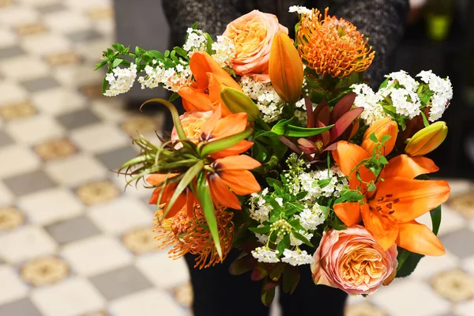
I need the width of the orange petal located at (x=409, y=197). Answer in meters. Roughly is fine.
0.04 m
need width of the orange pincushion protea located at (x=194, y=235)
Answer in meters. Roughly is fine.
0.08 m
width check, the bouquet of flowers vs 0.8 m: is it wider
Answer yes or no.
No
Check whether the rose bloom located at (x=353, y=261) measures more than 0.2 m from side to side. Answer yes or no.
No
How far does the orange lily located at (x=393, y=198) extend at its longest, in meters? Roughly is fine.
0.15 m
